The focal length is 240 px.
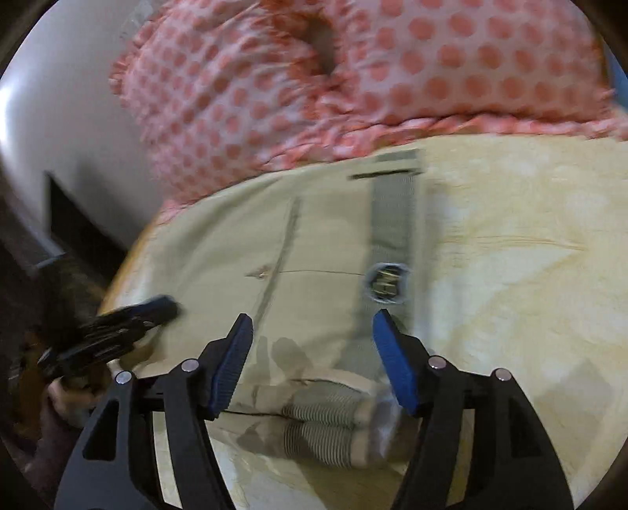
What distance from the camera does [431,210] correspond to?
0.547 ft

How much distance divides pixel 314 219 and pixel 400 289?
9.1 centimetres

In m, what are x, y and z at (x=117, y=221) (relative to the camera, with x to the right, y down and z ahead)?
(-0.907, -0.161, 0.839)

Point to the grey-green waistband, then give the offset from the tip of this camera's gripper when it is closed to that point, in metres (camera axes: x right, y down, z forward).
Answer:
[395,220], offset (0.047, -0.058, 0.007)

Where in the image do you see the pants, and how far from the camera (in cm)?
(314, 251), 16.4 cm

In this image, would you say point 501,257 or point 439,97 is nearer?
point 501,257

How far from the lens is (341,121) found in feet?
0.955

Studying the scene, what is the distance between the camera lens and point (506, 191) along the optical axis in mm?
140

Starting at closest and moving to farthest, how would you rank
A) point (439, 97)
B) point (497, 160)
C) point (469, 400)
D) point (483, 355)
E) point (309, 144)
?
point (469, 400) < point (483, 355) < point (497, 160) < point (439, 97) < point (309, 144)

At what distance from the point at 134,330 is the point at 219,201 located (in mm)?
171

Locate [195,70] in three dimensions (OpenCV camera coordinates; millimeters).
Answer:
(-193, -307, 274)

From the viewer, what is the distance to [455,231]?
146 mm

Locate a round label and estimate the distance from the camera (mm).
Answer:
(387,283), 120 mm

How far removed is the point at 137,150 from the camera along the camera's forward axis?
0.561 meters

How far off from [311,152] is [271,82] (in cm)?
13.0

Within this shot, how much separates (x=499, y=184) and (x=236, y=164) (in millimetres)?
363

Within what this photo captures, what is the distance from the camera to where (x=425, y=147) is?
0.216 metres

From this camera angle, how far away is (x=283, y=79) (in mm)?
277

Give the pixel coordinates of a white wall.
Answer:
[59, 118]

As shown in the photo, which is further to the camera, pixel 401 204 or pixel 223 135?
pixel 223 135

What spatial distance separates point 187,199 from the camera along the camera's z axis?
469mm
